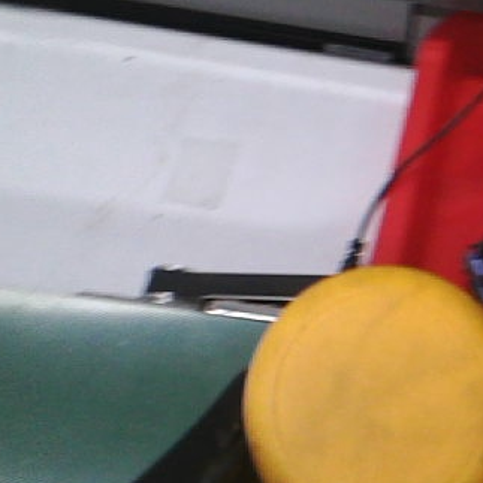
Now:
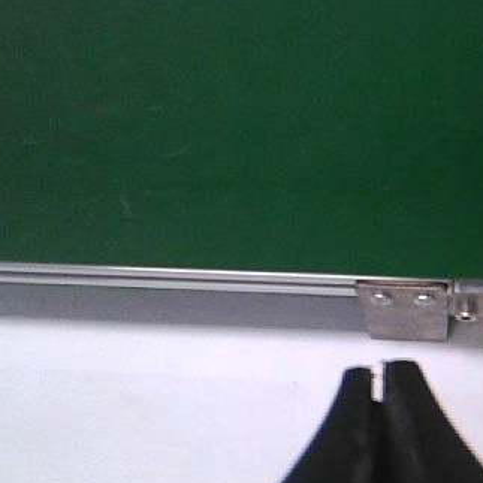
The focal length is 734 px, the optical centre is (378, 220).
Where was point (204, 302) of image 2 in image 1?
out of view
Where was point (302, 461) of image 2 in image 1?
on the gripper
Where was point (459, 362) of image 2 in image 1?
out of view
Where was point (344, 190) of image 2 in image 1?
out of view
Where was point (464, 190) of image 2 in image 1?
out of view
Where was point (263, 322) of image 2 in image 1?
out of view
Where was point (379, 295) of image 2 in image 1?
out of view
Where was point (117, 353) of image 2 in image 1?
out of view
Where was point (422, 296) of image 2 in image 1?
out of view
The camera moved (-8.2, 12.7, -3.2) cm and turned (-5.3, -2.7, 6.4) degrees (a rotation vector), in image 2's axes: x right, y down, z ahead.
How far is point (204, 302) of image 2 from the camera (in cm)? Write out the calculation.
In image 1: out of view, so can't triangulate
Depth ≈ 33.2 cm
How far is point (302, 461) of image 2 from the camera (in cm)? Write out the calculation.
In image 1: it moves with the camera, so can't triangulate
Depth ≈ 8.5 cm
